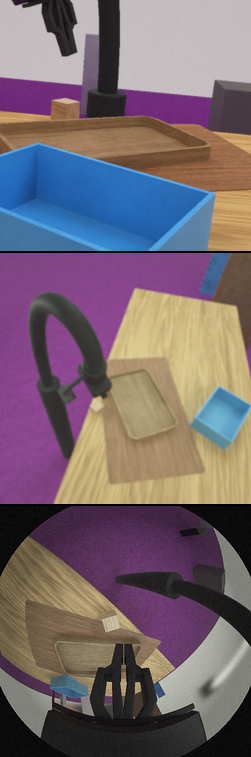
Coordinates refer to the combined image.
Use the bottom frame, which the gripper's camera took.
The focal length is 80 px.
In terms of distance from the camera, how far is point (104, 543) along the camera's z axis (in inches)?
18.70

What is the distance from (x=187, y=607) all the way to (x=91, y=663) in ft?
5.694

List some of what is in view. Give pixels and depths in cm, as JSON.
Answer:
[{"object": "bin", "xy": [69, 684], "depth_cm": 28.0}, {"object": "tray", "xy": [89, 654], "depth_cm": 26.7}, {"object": "cube", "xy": [110, 621], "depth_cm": 18.7}]

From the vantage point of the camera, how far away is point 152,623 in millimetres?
1218

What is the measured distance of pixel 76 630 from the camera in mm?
208

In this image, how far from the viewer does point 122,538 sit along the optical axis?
0.479 meters

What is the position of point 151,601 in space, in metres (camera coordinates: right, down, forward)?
(0.328, -0.385, 1.002)

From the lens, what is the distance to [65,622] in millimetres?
185

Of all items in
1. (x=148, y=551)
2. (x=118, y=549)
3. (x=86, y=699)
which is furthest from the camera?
(x=86, y=699)

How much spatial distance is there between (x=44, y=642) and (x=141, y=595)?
3.194ft

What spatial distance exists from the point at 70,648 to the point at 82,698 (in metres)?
1.350

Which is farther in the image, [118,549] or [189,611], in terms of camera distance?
[189,611]

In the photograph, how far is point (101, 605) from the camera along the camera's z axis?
19.6 centimetres

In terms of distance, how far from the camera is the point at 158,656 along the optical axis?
43.8 cm

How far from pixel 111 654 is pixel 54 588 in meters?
0.272

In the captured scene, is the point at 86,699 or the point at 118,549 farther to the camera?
the point at 86,699

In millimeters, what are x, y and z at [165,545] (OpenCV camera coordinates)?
(502, -1075, 582)

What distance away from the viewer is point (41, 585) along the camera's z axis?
0.110m
